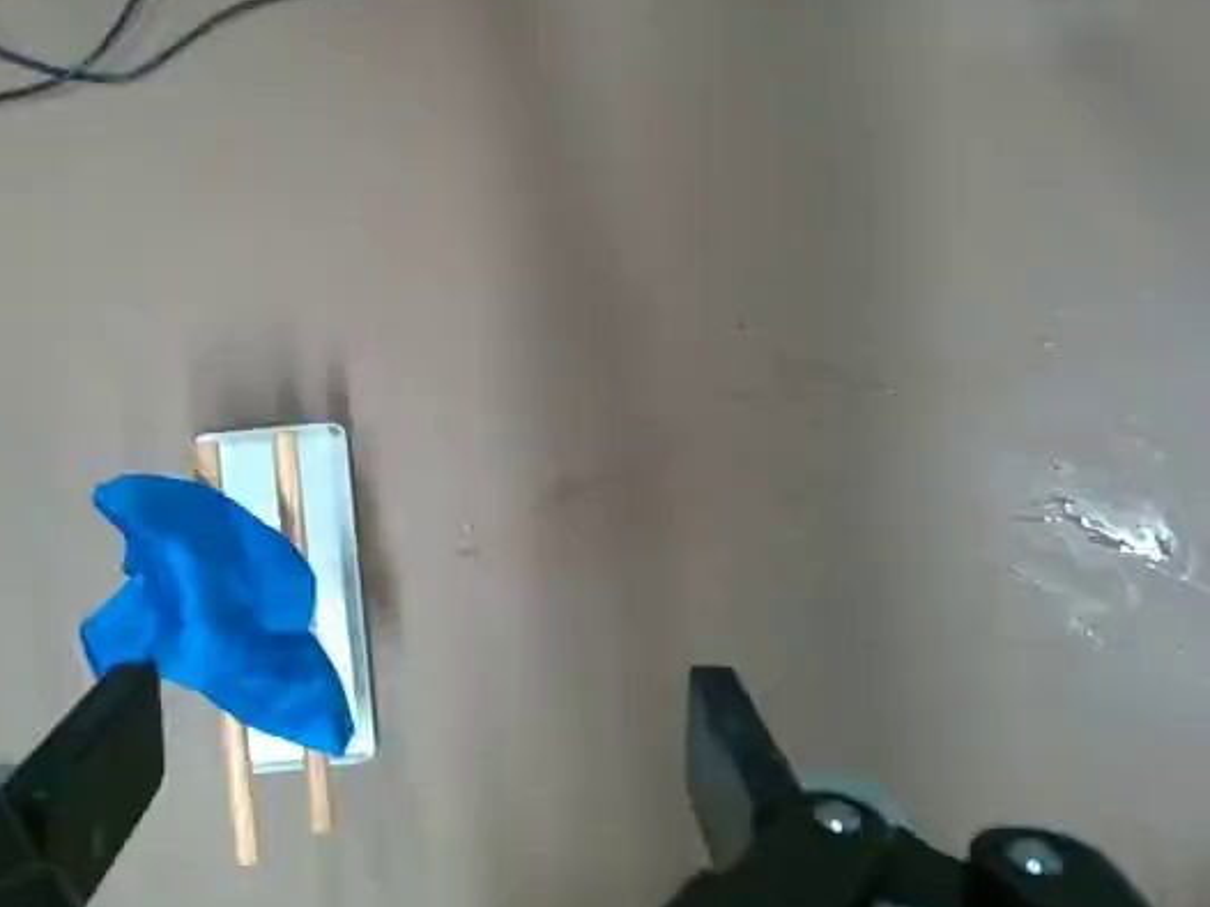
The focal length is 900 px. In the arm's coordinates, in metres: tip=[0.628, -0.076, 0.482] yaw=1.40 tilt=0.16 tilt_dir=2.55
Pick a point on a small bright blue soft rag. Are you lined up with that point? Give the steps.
Small bright blue soft rag: pixel (215, 606)
Where the gripper would land: (433, 475)
Gap right in the image ≈ -0.112 m
Gap up in the image ≈ -0.053 m
Image right, in the arm's axes = (cos(yaw), sin(yaw)) = (cos(1.40), sin(1.40)) = (0.170, 0.985)
Image up, in the arm's axes = (-sin(yaw), cos(yaw)) = (-0.985, 0.170)
Move = gap right × image right + gap up × image up = -0.112 × (0.170, 0.985) + (-0.053) × (-0.985, 0.170) = (0.033, -0.119) m
New position = tip + move = (0.628, -0.076) + (0.033, -0.119) = (0.661, -0.195) m
Distance to move = √(0.033² + (-0.119)²) = 0.123 m
Lined up (within 0.02 m)? 0.123 ≥ 0.02, so no
